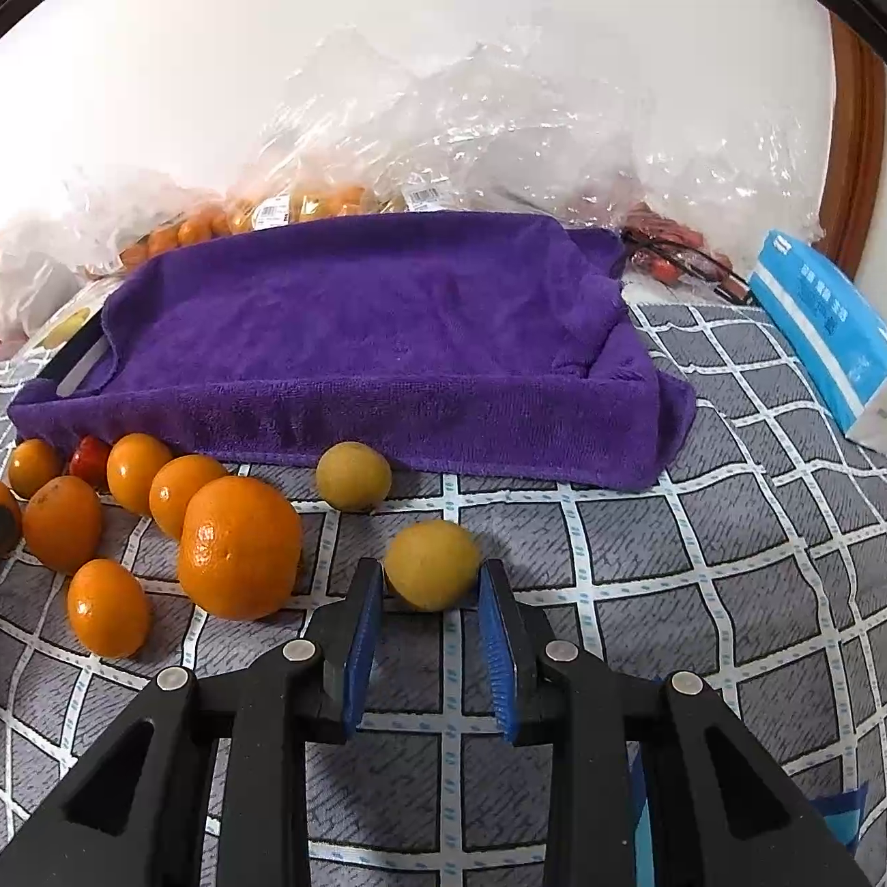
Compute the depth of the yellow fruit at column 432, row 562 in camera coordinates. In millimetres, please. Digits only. 107
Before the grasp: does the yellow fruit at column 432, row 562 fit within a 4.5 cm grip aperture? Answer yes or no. yes
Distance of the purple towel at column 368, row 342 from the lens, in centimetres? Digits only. 20.7
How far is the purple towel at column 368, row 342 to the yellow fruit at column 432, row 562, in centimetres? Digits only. 13.7
